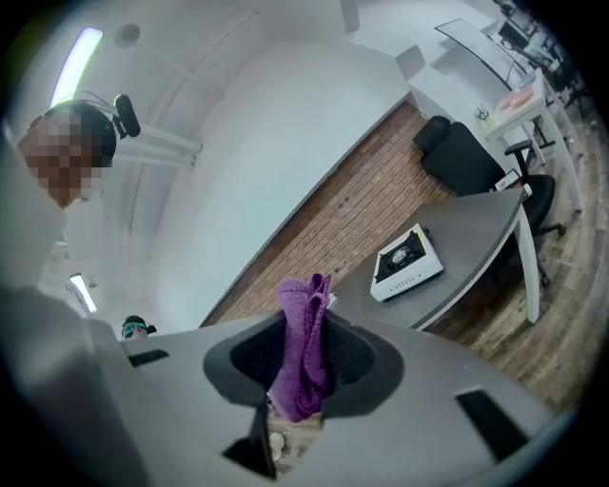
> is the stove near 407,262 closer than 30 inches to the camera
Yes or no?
Yes.
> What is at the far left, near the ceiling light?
It is a person whose face is pixelated.
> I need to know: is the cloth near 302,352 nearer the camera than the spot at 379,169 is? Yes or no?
Yes.
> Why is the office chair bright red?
The office chair isn't red; it is black.
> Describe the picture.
A tilted fisheye view of an office shows a gripper with a purple cloth between its fingers, a portable stove on a grey table, a black office chair, a partly brick wall and a person at the left.
